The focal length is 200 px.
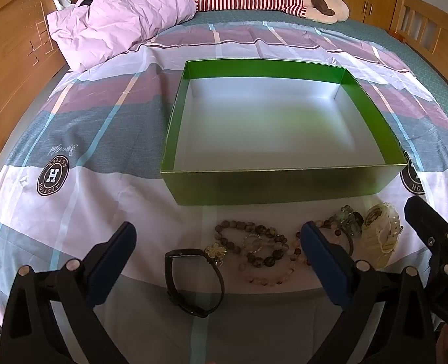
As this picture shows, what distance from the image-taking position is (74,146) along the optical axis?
11.02 inches

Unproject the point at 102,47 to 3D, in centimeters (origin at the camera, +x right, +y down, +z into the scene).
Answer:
(-35.6, -38.7, 41.2)

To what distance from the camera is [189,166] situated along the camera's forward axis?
0.256 m

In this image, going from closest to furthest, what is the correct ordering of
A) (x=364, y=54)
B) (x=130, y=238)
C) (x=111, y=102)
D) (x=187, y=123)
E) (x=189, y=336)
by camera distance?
(x=130, y=238)
(x=189, y=336)
(x=187, y=123)
(x=111, y=102)
(x=364, y=54)

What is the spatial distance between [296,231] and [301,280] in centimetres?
5.5

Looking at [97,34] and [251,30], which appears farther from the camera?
[251,30]

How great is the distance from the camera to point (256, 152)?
0.264 m

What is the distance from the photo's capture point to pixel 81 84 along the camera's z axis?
388 millimetres

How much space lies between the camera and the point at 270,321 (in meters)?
0.163

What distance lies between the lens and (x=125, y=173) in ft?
0.829

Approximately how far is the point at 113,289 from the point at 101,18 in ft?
2.277

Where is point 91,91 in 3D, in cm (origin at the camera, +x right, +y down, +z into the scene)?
(-31.6, -21.0, 36.9)

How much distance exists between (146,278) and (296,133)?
0.273 meters

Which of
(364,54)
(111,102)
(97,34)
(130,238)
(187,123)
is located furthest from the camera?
(364,54)

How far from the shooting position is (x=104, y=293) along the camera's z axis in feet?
0.220

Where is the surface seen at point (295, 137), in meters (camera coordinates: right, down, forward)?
(0.105, -0.063, 0.277)

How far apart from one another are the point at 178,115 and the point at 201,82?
11.0 centimetres

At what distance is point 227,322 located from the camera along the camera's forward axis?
0.164 m

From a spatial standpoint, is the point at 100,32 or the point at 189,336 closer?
the point at 189,336

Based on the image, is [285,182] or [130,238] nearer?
[130,238]

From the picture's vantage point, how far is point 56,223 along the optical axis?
0.695ft

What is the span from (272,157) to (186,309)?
208 millimetres

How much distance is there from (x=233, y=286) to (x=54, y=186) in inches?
12.10
